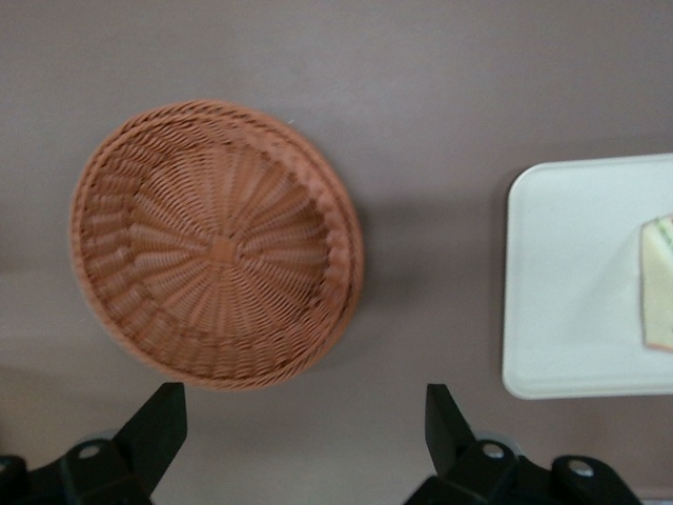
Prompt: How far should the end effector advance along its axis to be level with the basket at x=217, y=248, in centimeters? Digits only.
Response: 28.4

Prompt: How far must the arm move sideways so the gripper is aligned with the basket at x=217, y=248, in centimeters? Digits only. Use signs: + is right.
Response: -11.8

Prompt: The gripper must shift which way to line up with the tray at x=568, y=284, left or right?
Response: right

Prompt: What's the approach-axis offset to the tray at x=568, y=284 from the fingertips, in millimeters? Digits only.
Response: 275

